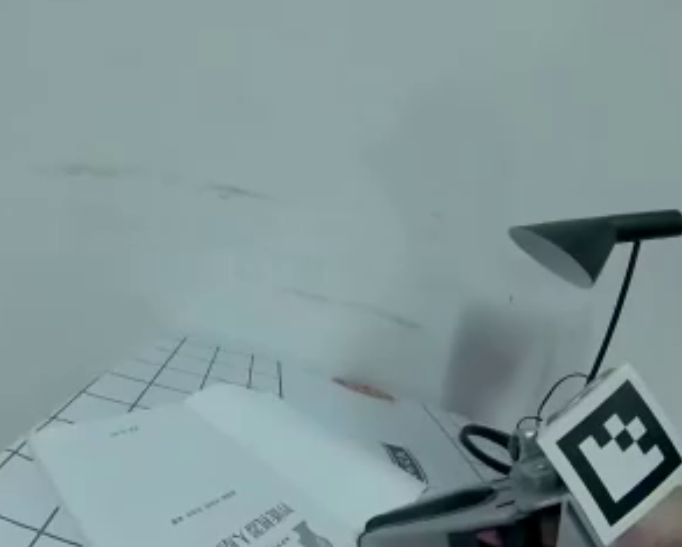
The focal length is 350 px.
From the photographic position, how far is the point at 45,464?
179 mm

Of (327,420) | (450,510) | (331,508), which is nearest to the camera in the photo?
(450,510)

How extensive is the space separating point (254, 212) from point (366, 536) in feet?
1.92

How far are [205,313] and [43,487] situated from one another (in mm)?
498

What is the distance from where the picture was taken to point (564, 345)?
77.3 centimetres

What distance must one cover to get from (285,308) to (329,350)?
0.12 m

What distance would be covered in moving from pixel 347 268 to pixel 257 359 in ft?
0.80

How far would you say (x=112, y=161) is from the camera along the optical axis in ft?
2.05

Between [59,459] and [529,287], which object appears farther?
[529,287]

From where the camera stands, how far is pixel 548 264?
0.60 m

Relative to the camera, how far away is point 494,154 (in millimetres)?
730

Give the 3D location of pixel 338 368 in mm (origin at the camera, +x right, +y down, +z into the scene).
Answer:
(0, 187, 695)

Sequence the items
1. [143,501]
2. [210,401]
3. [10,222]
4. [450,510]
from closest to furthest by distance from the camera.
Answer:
[143,501] < [450,510] < [210,401] < [10,222]

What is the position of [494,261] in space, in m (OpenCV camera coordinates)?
(0.306, -0.033, 0.740)

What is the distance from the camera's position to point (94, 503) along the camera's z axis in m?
0.17

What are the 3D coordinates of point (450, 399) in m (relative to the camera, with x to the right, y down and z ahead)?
(0.242, 0.252, 0.733)

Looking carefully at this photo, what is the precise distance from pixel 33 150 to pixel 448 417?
1.03m

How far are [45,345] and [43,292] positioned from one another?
4.97 inches

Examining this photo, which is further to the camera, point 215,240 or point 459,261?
point 459,261

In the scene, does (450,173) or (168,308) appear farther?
(450,173)

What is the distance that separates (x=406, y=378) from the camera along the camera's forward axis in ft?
2.35

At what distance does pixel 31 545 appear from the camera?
0.12 meters

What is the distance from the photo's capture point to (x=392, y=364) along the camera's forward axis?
0.71 meters
